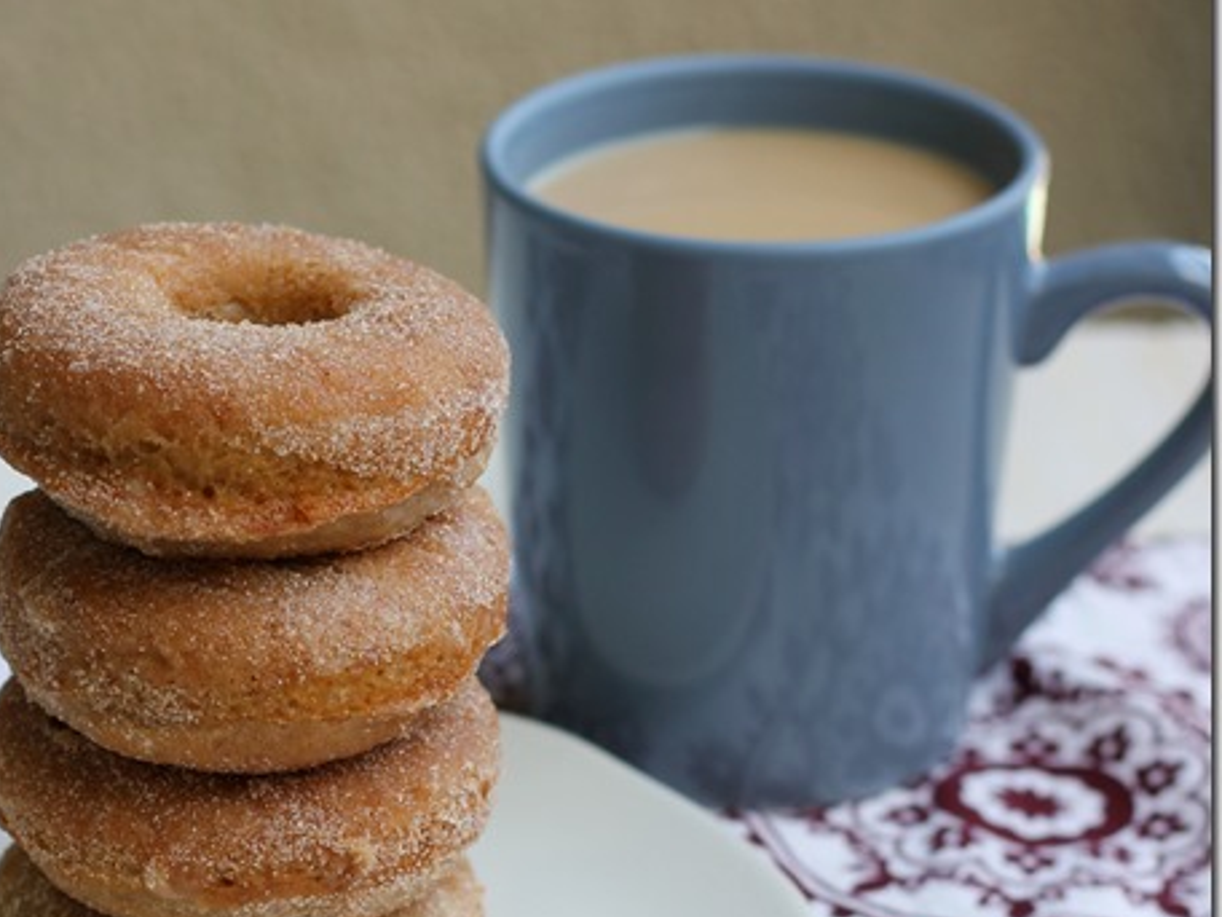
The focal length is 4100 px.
* **the top doughnut at (239, 390) distance from lens:** 54.0 centimetres
* **direct distance the top doughnut at (239, 390)–the mug rim at (754, 71):** 20.6 centimetres
* **the stack of doughnuts distance to camera:** 55.2 centimetres
